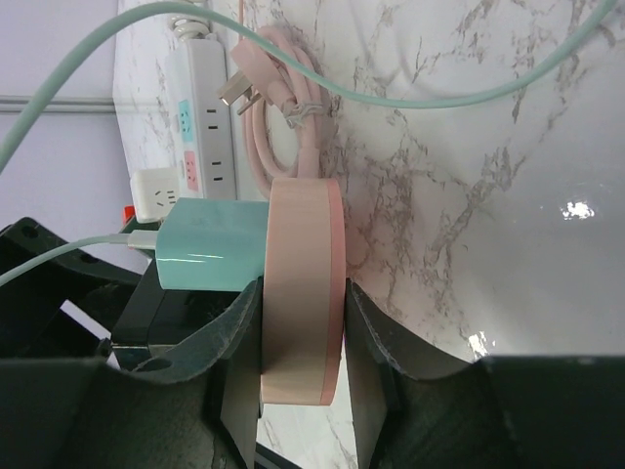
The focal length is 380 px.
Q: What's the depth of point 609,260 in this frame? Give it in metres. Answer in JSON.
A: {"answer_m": 0.11}
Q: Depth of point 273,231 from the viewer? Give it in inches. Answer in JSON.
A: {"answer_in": 5}
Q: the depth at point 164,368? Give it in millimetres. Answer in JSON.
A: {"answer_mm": 68}
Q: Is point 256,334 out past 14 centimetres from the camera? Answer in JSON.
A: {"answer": false}
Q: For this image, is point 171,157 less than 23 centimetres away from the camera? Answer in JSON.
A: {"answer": false}
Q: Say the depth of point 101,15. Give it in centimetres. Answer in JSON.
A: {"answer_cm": 68}
